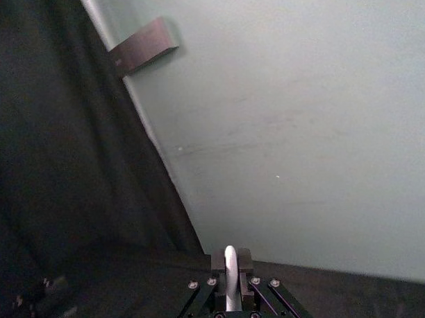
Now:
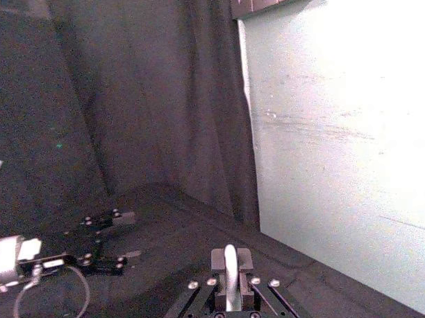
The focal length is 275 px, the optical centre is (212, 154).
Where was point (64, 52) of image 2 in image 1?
out of view
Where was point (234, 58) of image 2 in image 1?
[130, 109]
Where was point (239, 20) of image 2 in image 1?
[125, 77]
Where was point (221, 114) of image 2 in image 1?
[133, 160]
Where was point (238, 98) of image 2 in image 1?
[144, 141]
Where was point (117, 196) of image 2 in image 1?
[51, 270]
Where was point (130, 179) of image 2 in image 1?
[61, 248]
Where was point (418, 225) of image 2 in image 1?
[309, 202]
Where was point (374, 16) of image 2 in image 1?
[223, 57]
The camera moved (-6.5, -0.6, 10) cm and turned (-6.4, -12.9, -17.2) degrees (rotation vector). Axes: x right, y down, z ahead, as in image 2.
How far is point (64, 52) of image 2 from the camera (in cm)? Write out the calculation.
In image 1: out of view, so can't triangulate
Estimated depth ~ 70.6 cm
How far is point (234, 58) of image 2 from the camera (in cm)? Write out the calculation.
In image 1: (130, 109)
Lens distortion: small
Without the rotation = (130, 109) rotated by (6.4, 12.9, 17.2) degrees = (213, 66)
Disparity in x = 213 - 234 = -21 px
Pixels from centre = 213 - 212 = 1 px
Depth = (focal length * move right - pixels from centre * move ahead) / disparity = (275 * (-6.5) - 1 * 10) / (-21) = (-1787.5 - 10) / (-21) = -1797.5 / (-21) = 85.6 cm
